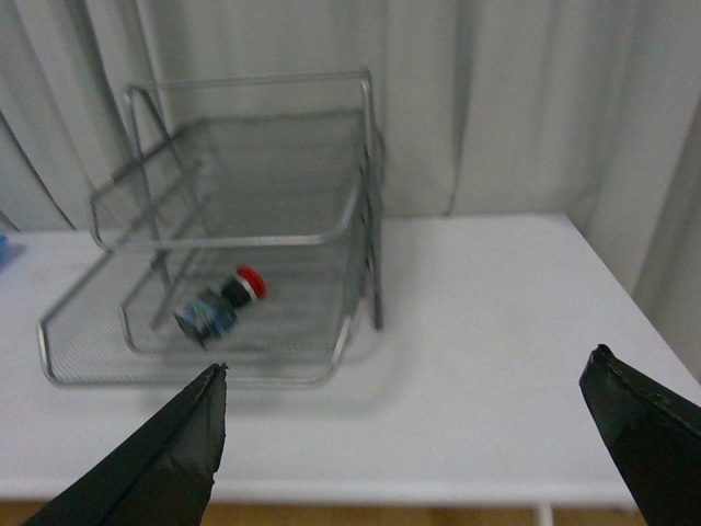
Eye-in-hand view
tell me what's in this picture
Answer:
a two-tier silver mesh rack stands on a white table in front of pale curtains, with a small bottle-like item with a red end lying in its lower tier and two dark gripper fingers in the foreground.
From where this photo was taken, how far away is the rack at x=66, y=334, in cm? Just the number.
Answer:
36.8
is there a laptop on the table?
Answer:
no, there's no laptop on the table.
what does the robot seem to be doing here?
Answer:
probably moving an item to or from a rack
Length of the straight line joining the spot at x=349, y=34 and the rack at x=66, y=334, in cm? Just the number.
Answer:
47.4
